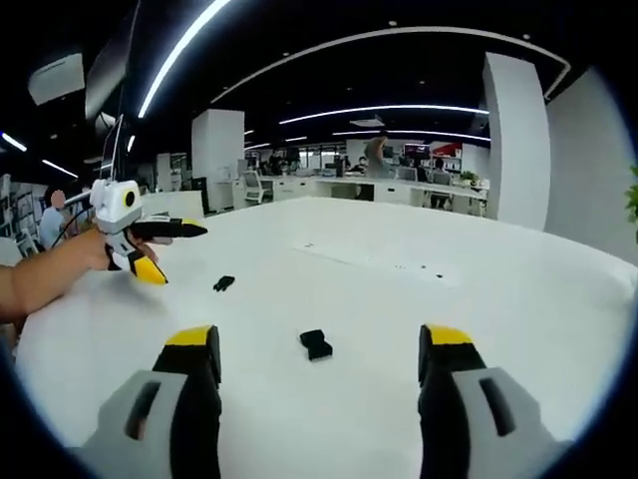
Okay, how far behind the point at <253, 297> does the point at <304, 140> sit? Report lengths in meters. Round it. About 4.4 m further away.
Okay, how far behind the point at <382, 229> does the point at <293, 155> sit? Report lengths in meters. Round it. About 4.0 m further away.
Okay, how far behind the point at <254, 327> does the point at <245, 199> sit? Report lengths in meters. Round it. About 3.2 m further away.
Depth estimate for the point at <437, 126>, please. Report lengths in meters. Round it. About 4.1 m.
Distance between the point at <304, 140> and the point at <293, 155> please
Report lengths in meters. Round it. It comes to 0.5 m.
